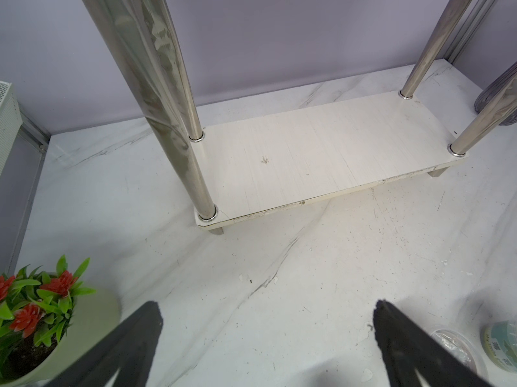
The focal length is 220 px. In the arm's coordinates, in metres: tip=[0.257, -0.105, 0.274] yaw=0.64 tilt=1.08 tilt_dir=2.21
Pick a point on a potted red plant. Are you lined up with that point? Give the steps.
Potted red plant: at (23, 311)
Going straight down, the gripper lands at: (268, 342)
Offset right in the picture: about -0.239 m
Offset up in the picture: about 0.019 m
Picture right, in the arm's axes = (cos(yaw), sin(yaw)) = (cos(0.64), sin(0.64)) = (0.802, 0.597)
Picture up, in the arm's axes = (-sin(yaw), cos(yaw)) = (-0.597, 0.802)
Move = offset right * picture right + offset up * picture up = -0.239 * (0.802, 0.597) + 0.019 * (-0.597, 0.802) = (-0.203, -0.127) m
New position = tip + move = (0.257, -0.105) + (-0.203, -0.127) = (0.054, -0.232) m
Length of the move = sqrt((-0.203)^2 + (-0.127)^2) = 0.239 m
Lined up (within 0.02 m)? 0.239 >= 0.02, so no
